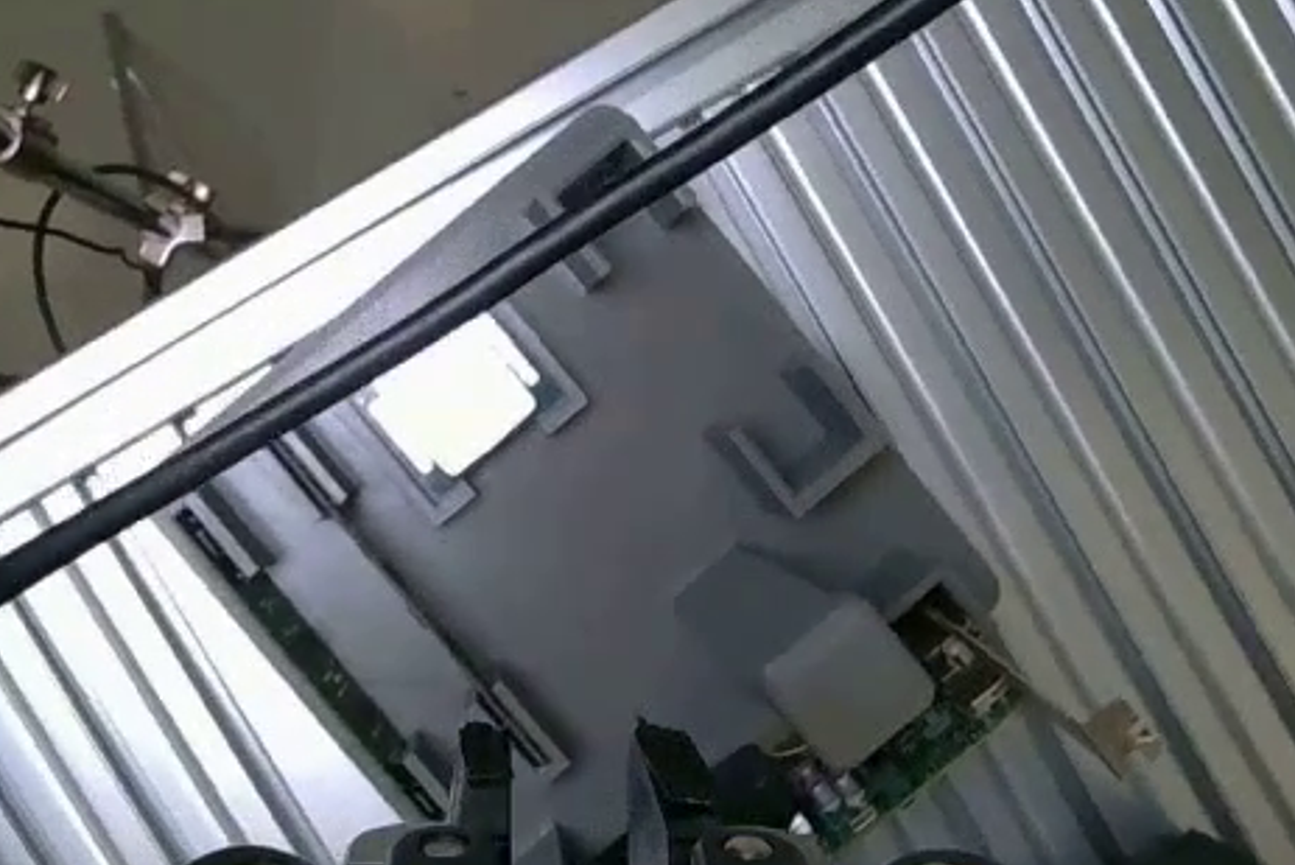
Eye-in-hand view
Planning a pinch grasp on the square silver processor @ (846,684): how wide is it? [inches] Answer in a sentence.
A gripper closing on the square silver processor @ (846,684) needs an opening of about 1.1 inches.
